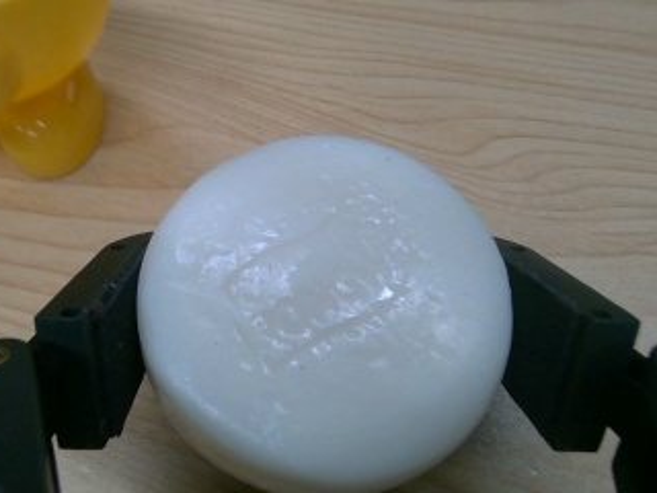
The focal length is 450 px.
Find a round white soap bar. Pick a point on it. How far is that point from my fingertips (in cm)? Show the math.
Where the fingertips would meet: pixel (309, 272), depth ≈ 11.2 cm
Round white soap bar: pixel (327, 313), depth ≈ 6.9 cm
Ahead = object depth − fingertip depth = 6.9 − 11.2 = -4.3 cm
Right of the fingertips ≈ -0.1 cm
Down from the fingertips ≈ 0.4 cm
Distance = √(ahead² + right² + down²) = √((-4.3)² + (-0.1)² + 0.4²) = 4.3 cm
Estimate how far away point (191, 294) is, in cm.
7.2
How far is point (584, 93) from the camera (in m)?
0.137
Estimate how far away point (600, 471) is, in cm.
7.7
